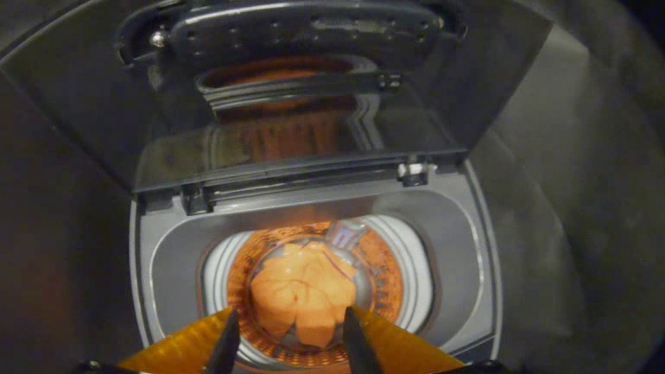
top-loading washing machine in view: Yes
